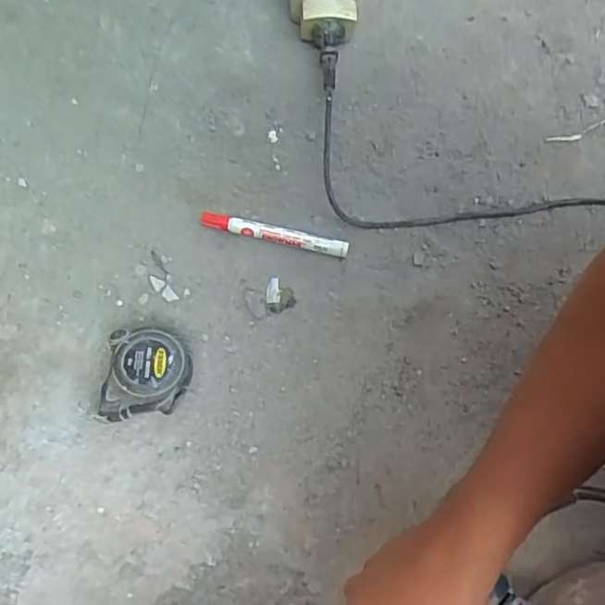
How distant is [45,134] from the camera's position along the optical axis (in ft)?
2.112

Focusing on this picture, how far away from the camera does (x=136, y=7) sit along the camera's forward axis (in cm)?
68.8

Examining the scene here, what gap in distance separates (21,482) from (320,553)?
25.6 cm

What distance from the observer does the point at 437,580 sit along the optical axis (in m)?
0.331

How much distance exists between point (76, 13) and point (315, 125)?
29.8 cm

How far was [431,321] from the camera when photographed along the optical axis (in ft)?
1.984

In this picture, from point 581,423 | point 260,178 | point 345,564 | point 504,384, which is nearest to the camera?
point 581,423

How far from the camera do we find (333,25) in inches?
25.74

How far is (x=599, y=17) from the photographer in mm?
731

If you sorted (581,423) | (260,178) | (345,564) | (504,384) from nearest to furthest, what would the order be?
1. (581,423)
2. (345,564)
3. (504,384)
4. (260,178)

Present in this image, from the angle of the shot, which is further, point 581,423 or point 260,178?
point 260,178

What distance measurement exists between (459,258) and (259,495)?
30.7 centimetres

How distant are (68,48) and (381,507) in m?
0.576

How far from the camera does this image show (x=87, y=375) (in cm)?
54.8

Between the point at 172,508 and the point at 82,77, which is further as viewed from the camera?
the point at 82,77

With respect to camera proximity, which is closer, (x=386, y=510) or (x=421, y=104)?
(x=386, y=510)

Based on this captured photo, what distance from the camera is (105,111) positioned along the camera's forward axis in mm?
654

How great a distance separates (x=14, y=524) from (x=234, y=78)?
0.487 m

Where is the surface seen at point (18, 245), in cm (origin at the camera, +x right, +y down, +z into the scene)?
(-27.8, -5.6, 60.1)

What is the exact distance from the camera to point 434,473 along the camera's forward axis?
544mm

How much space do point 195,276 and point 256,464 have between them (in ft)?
0.627

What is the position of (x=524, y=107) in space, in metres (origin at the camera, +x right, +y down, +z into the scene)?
(0.249, -0.218, 0.686)

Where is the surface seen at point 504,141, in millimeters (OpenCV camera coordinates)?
(223, -177, 677)
